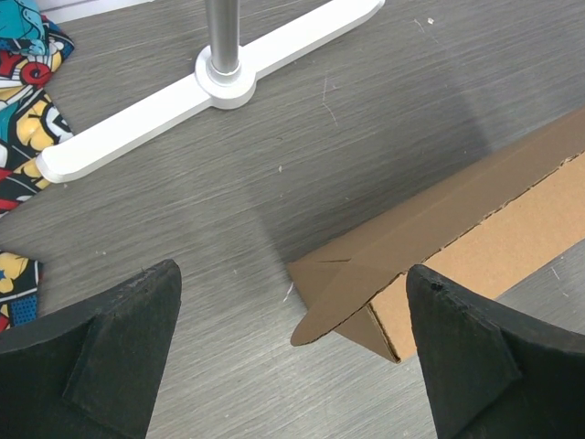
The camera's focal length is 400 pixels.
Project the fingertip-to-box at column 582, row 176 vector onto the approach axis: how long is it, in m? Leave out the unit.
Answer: 0.105
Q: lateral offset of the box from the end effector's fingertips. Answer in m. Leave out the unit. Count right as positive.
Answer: 0.188
